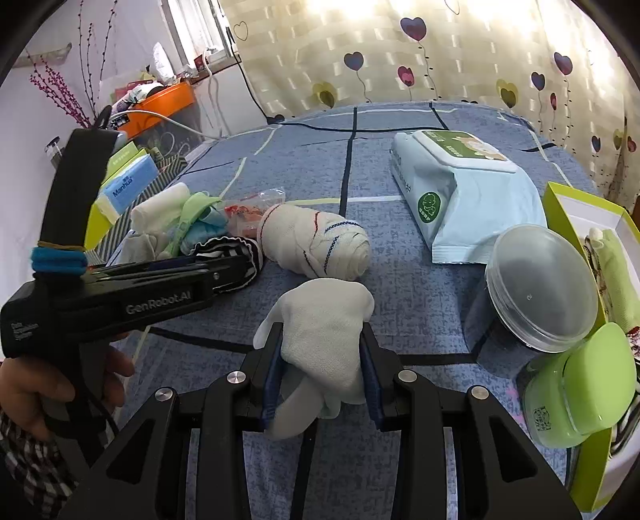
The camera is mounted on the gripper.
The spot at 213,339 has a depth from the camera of 16.4 centimeters.
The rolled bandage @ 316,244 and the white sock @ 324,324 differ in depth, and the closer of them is the white sock.
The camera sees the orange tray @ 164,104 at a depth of 42.4 centimeters.
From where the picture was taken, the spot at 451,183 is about 13.2 centimeters away.
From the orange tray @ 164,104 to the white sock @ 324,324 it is 66.4 centimeters.
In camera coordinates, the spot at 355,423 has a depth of 11.1 centimeters.
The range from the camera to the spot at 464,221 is 12.7 centimeters.
